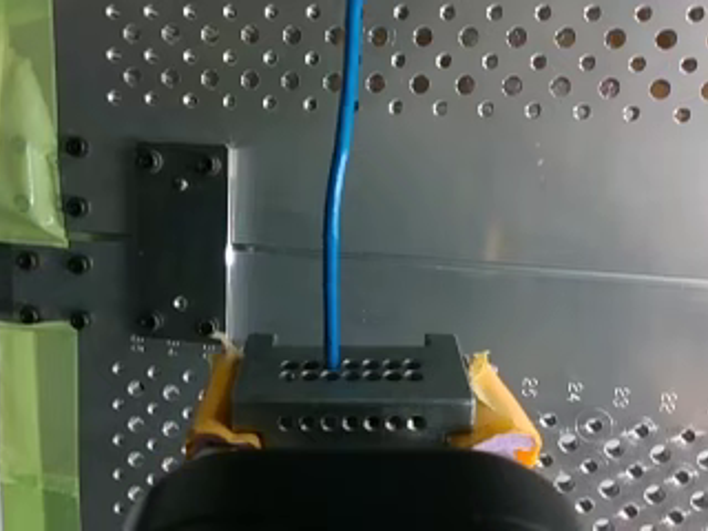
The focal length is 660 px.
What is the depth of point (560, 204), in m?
0.295
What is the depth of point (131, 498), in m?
0.367
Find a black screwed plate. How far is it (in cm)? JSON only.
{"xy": [180, 237], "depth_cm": 33.1}
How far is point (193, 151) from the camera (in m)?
0.322
